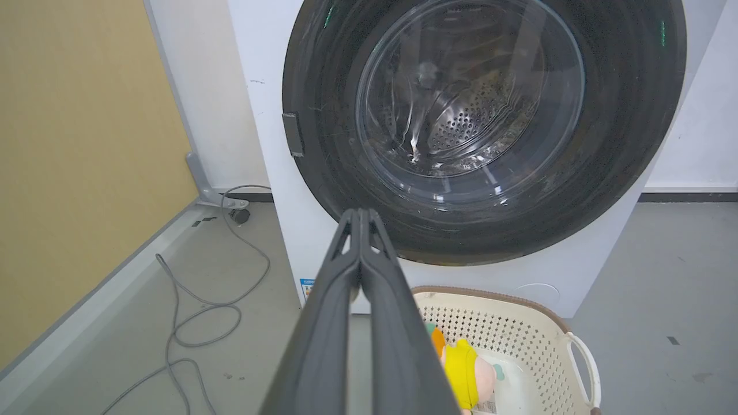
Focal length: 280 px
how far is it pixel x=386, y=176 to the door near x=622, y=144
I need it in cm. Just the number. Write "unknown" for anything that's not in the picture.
32.9
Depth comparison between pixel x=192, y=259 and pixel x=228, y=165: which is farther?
pixel x=228, y=165
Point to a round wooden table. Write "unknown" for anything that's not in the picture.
unknown
